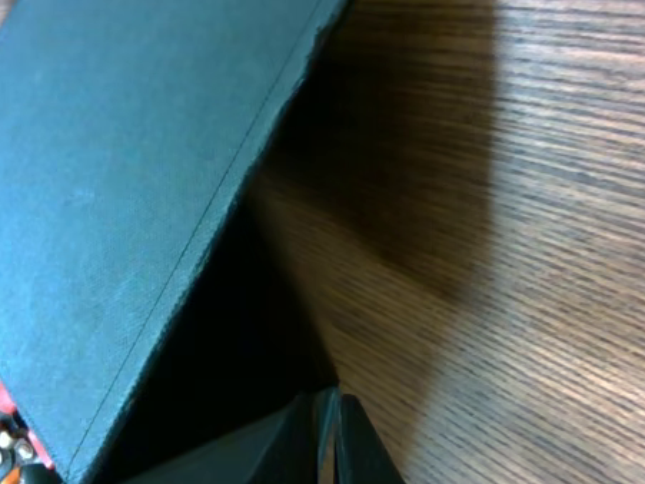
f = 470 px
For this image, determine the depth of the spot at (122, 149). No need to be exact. 5 in
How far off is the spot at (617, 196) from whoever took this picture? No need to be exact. 4 in
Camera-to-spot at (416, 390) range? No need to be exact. 5 in
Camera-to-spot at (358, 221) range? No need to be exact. 5 in
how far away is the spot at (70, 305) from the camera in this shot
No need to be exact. 4 in
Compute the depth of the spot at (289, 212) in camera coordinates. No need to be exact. 6 in
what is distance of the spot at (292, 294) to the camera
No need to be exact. 6 in
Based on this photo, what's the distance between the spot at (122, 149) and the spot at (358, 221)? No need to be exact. 3 in
